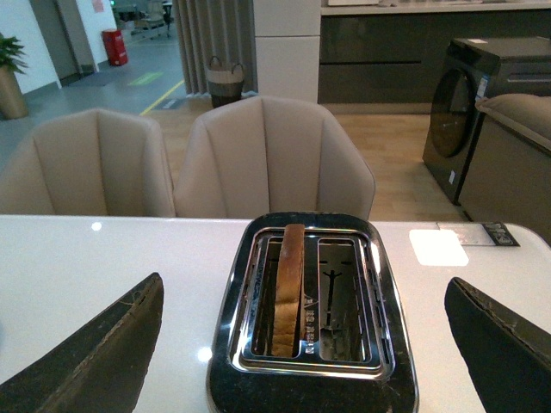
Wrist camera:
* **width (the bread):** 21 mm
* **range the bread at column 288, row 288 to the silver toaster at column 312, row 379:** 67 mm
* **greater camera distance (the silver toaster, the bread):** the bread
